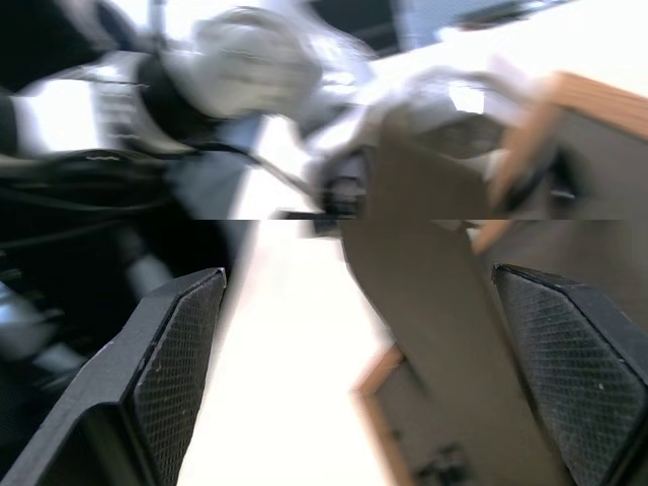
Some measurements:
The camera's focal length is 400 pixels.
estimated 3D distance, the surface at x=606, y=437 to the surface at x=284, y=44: 200 millimeters
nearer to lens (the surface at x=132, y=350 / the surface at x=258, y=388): the surface at x=132, y=350
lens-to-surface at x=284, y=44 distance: 200 millimeters
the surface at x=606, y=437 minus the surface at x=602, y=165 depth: -75 millimeters
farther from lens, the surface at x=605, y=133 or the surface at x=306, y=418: the surface at x=306, y=418
